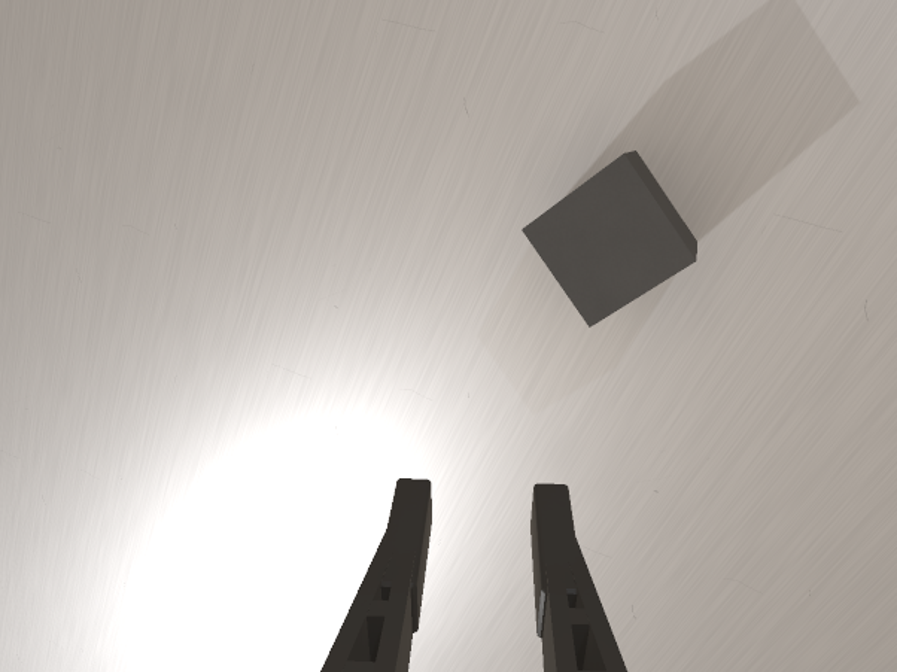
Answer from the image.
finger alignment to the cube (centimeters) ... right: 4.1 / up: 0.6
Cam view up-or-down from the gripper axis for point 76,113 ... up
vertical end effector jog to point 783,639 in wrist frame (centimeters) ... down: 17.2
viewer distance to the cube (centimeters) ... 21.3
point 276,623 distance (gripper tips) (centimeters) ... 33.1
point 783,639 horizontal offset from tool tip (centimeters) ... right: 13.1
